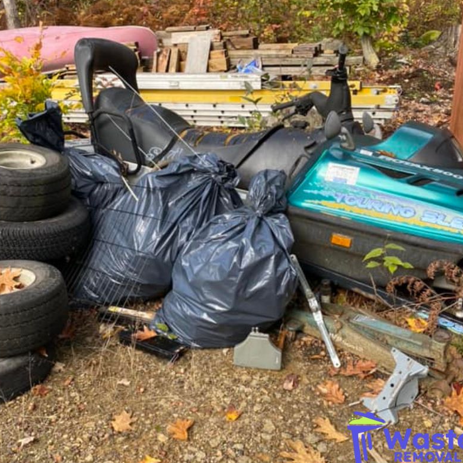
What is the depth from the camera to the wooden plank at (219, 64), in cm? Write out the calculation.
Edge pixels: (208, 64), (228, 64)
Actual size parallel to the image plane ≈ 29.7 cm
Size in the image = 228 - 208 = 20 px
Focal length ≈ 520 px
Depth = focal length * actual size / size in the image = 520 * 29.7 / 20 = 772.2 cm
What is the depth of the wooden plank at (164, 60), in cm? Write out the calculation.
Edge pixels: (165, 48), (161, 72)
Actual size parallel to the image plane ≈ 38.0 cm
Size in the image = sqrt((165 - 161)^2 + (72 - 48)^2) = 24 px
Depth = focal length * actual size / size in the image = 520 * 38.0 / 24 = 823.3 cm
